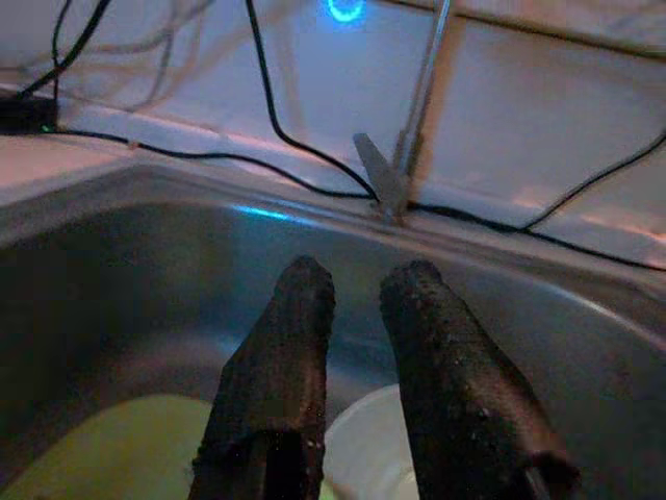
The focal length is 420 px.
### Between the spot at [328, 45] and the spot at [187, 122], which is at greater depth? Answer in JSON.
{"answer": "spot at [187, 122]"}

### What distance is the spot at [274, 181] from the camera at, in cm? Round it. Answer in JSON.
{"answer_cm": 47}

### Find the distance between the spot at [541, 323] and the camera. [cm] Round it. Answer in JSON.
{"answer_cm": 37}

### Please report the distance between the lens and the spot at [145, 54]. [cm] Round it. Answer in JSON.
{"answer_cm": 45}

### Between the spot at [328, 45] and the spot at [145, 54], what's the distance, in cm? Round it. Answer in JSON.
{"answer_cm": 20}

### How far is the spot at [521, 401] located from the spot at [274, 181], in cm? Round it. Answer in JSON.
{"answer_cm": 43}

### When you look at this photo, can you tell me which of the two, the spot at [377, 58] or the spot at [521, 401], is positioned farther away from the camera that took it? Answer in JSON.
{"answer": "spot at [377, 58]"}

